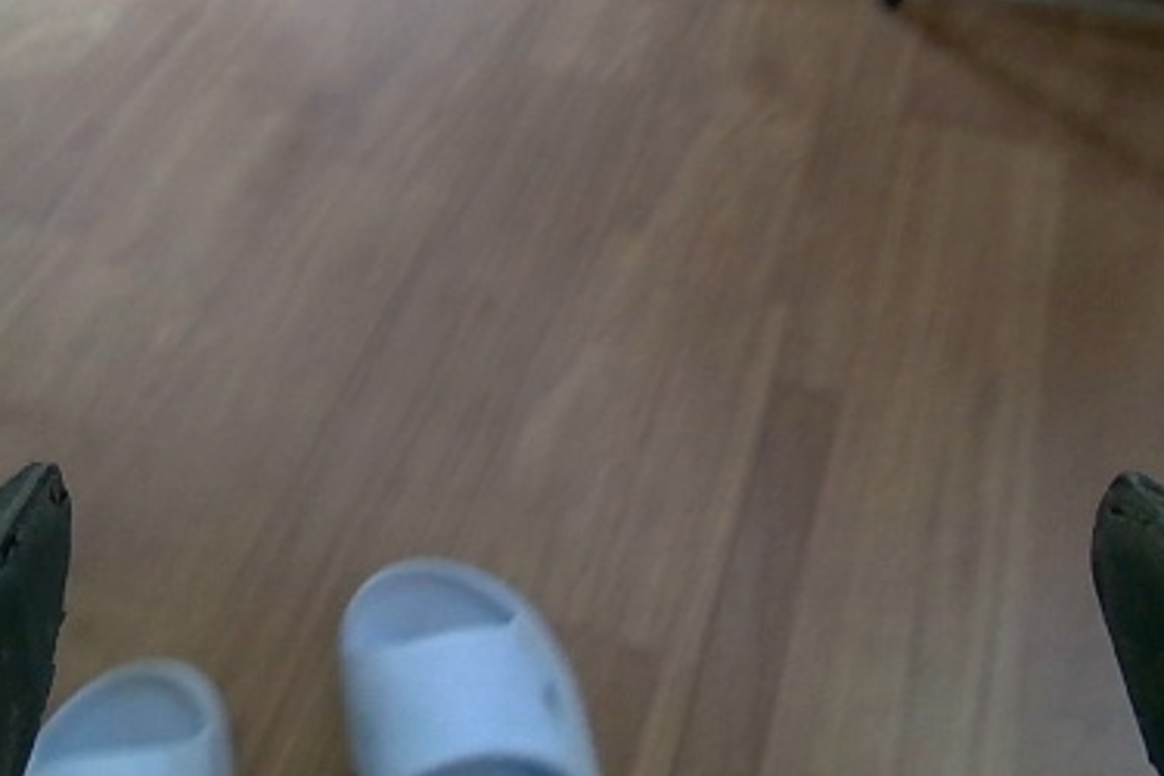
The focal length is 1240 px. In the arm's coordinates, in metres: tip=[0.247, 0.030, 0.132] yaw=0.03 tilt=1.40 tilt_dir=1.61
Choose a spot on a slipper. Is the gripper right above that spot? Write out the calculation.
Slipper: at (470, 734)
Going straight down, the gripper lands: below the image
Error right in the image: about -0.034 m
Error up in the image: about 0.192 m
Image right, in the arm's axes = (cos(yaw), sin(yaw)) = (cos(0.03), sin(0.03)) = (1.000, 0.030)
Image up, in the arm's axes = (-sin(yaw), cos(yaw)) = (-0.030, 1.000)
Move = error right * image right + error up * image up = -0.034 * (1.000, 0.030) + 0.192 * (-0.030, 1.000) = (-0.040, 0.191) m
Target = tip + move = (0.247, 0.030) + (-0.040, 0.191) = (0.207, 0.221) m
Distance to move = sqrt((-0.040)^2 + 0.191^2) = 0.195 m
Lined up (within 0.02 m)? 0.195 >= 0.02, so no
